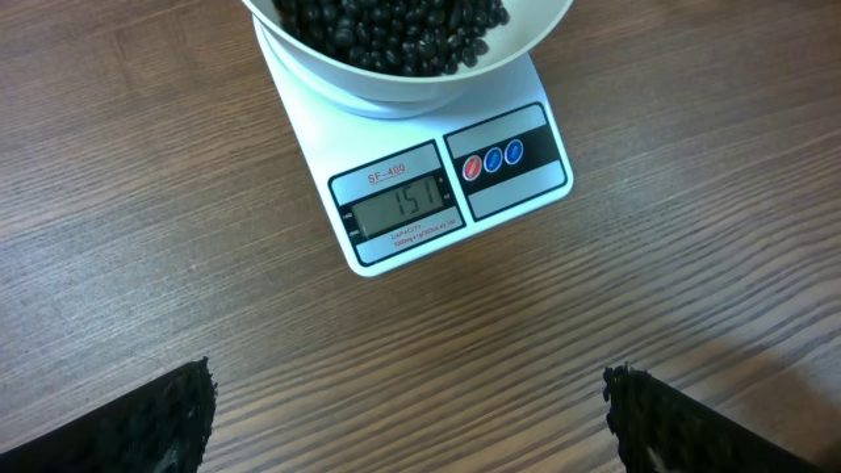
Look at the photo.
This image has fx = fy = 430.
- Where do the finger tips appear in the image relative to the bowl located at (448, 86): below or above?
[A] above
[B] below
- B
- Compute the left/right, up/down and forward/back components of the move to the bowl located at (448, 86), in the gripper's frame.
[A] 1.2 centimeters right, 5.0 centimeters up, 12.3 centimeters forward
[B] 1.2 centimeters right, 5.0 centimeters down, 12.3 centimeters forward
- A
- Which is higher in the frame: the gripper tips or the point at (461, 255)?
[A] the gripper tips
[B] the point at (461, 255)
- B
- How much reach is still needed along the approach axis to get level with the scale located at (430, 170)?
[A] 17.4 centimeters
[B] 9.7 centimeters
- A
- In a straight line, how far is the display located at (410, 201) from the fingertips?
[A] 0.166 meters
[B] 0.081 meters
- A
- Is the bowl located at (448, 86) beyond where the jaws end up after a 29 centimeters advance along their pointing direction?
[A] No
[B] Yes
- A
